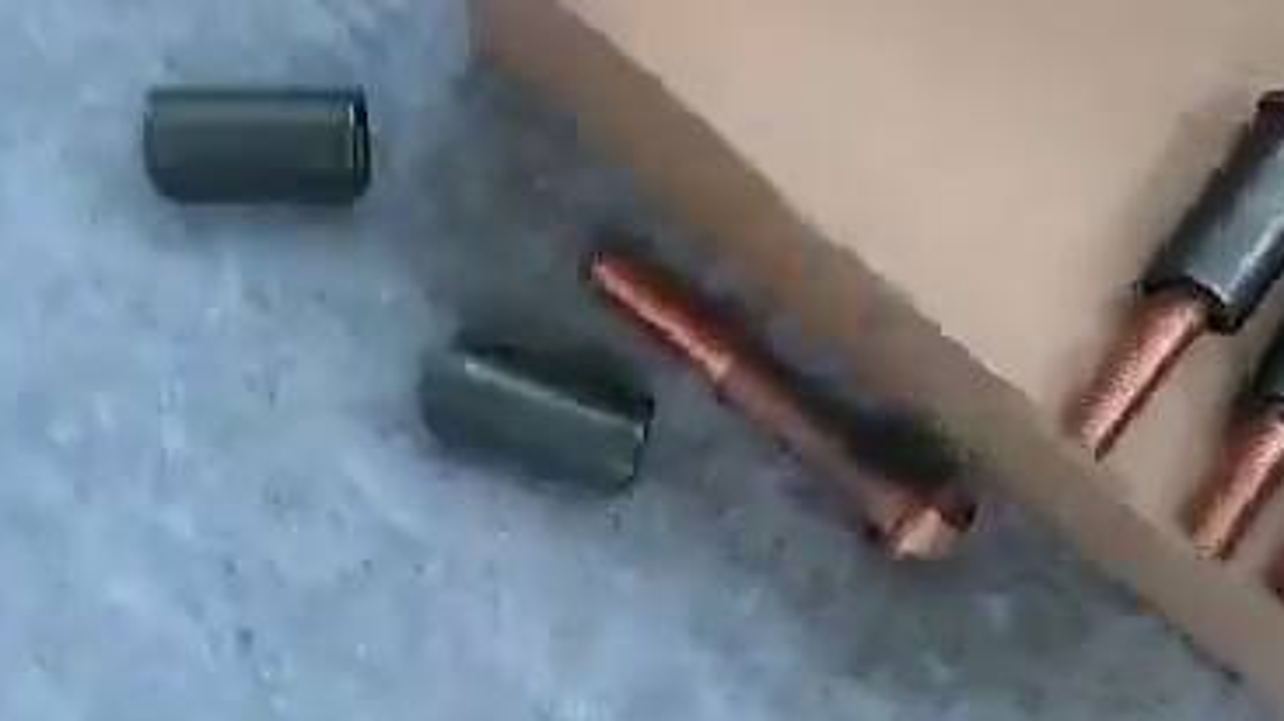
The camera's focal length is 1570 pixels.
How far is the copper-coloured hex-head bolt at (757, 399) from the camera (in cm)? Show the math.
Physical span ≈ 7.5 cm
Edges: (589, 278), (958, 544)
Apparent span = √((958 − 589)² + (544 − 278)²) = 455 px
Depth = focal length × physical span ÷ apparent span = 1570 × 7.5 ÷ 455 = 25.9 cm
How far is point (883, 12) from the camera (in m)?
0.273
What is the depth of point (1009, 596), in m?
0.264
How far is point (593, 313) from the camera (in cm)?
27.1
